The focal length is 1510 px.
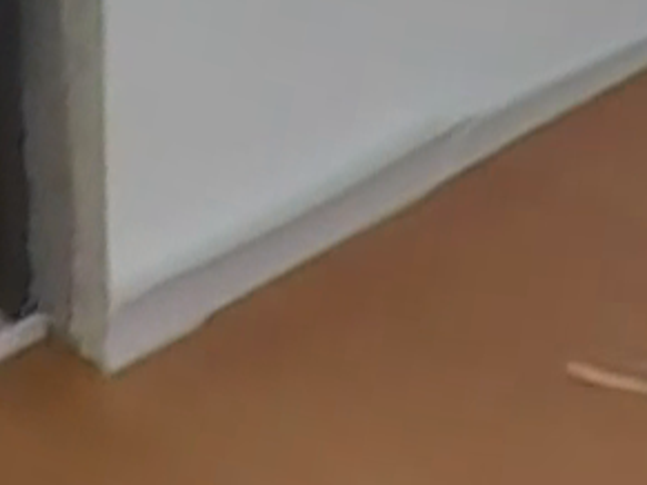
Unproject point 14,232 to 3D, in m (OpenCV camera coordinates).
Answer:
(-0.285, -0.009, 1.392)

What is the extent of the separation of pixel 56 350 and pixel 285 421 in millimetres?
222

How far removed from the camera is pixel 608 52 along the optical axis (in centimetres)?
192.7

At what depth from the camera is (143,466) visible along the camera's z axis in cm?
133.7

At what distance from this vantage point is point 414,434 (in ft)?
4.629

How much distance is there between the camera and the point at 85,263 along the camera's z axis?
4.482 ft

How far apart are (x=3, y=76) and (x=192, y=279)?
269 millimetres

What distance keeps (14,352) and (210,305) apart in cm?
19.0

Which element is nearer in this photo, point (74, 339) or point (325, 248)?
point (74, 339)

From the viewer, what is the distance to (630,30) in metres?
1.928

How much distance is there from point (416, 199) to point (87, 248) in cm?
40.3

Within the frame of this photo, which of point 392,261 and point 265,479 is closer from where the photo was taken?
point 265,479

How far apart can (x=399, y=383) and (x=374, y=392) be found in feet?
0.126

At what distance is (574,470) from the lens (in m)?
1.382

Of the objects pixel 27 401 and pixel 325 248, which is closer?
pixel 27 401

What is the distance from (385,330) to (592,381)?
0.231 meters

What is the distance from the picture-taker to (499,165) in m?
1.555

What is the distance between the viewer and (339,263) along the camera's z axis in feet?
5.108

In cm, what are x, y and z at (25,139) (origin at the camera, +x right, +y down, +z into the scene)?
(-26.3, -9.1, 133.5)

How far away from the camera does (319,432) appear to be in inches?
54.50

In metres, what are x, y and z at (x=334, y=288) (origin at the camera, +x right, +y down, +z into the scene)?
(0.011, 0.046, 1.530)
